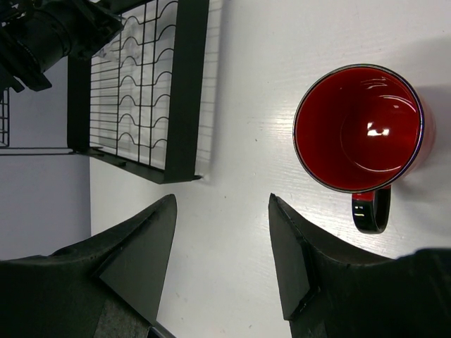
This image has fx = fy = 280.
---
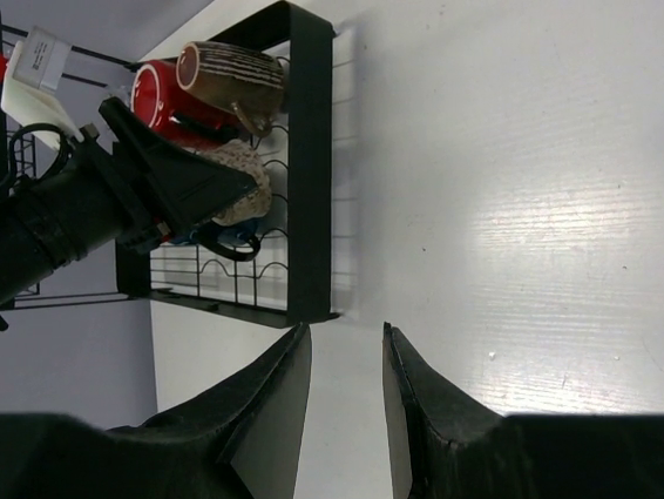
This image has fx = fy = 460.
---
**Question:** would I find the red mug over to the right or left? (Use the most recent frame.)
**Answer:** Left.

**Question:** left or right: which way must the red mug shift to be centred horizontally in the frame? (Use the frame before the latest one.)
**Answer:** Left.

